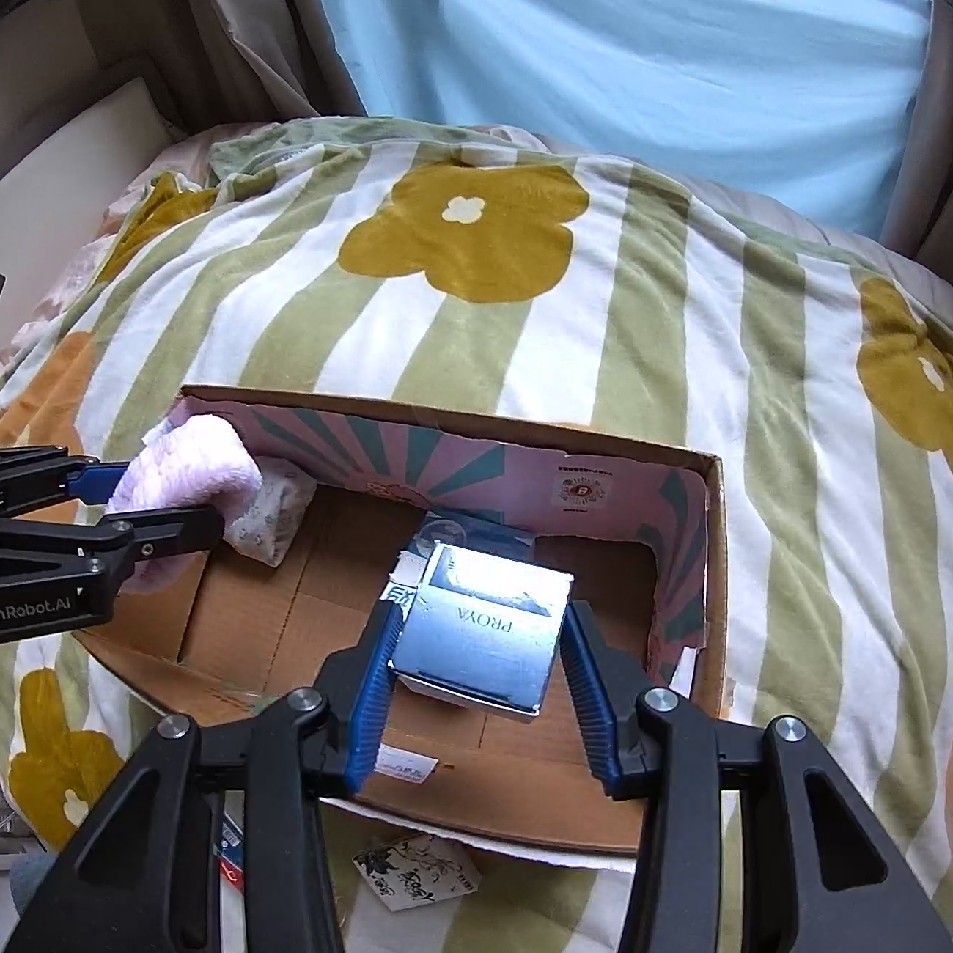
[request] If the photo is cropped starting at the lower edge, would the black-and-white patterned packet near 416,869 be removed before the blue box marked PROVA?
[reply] Yes
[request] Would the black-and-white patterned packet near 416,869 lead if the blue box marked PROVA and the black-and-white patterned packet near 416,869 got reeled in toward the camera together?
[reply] No
